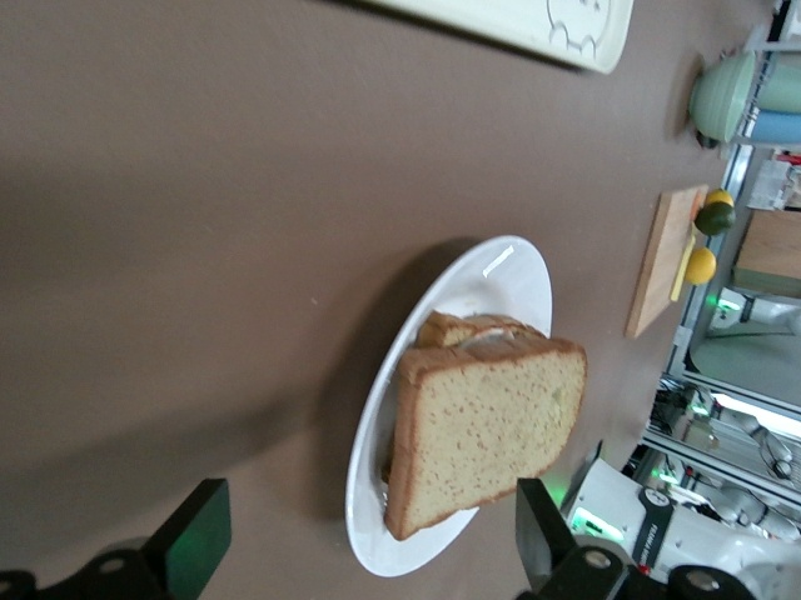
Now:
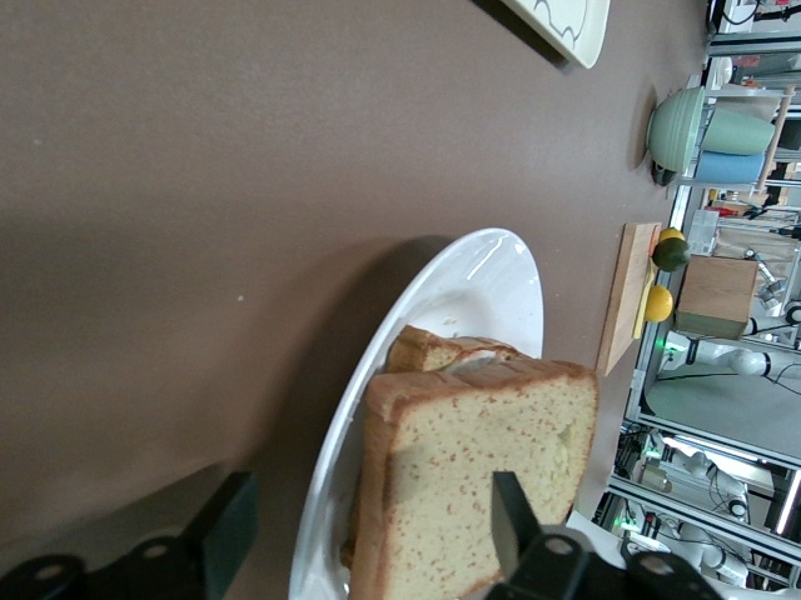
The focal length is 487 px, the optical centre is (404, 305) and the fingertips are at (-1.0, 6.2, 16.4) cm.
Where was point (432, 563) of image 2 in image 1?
[446, 482]
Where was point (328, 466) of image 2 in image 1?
[372, 412]
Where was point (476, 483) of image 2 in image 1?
[479, 428]
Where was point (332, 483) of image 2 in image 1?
[376, 423]
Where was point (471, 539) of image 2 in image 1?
[476, 468]
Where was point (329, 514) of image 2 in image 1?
[373, 445]
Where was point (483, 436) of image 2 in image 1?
[485, 395]
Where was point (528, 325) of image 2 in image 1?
[538, 305]
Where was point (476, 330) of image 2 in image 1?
[492, 309]
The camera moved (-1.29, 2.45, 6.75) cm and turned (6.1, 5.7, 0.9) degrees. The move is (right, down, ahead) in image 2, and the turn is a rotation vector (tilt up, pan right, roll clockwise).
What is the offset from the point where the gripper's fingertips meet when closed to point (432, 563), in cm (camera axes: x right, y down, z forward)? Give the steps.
Match in image 1: (446, 482)
Lens distortion: small
Without the rotation = (446, 482) rotated by (-6.1, -5.7, -0.9) degrees = (402, 542)
Disparity in x = 402 - 432 = -30 px
Pixels from centre = 402 - 404 = -2 px
Depth = (focal length * move right - pixels from centre * move ahead) / disparity = (487 * (-1.29) - (-2) * 6.75) / (-30) = (-628.23 - (-13.5)) / (-30) = -614.73 / (-30) = 20.5 cm
Right of the camera = (x - centre x) * depth / focal length = (432 - 404) * 20.5 / 487 = 1.2 cm
Down from the camera = (y - centre y) * depth / focal length = (563 - 305) * 20.5 / 487 = 10.9 cm
Offset = (right, down, depth) - fingertips = (1.2, 10.9, 20.5) - (-1.0, 6.2, 16.4) = (2.2, 4.7, 4.1) cm
Between the fingers? no
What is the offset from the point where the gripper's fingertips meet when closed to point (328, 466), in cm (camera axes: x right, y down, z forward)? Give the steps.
Match in image 1: (372, 412)
Lens distortion: small
Without the rotation = (372, 412) rotated by (-6.1, -5.7, -0.9) degrees = (323, 470)
Disparity in x = 323 - 328 = -5 px, too small to triangulate
Estimated depth ~ 14.4 cm
Right of the camera = (x - centre x) * depth / focal length = (328 - 404) * 14.4 / 487 = -2.2 cm
Down from the camera = (y - centre y) * depth / focal length = (466 - 305) * 14.4 / 487 = 4.8 cm
Offset = (right, down, depth) - fingertips = (-2.2, 4.8, 14.4) - (-1.0, 6.2, 16.4) = (-1.2, -1.4, -2.0) cm
Between the fingers? maybe
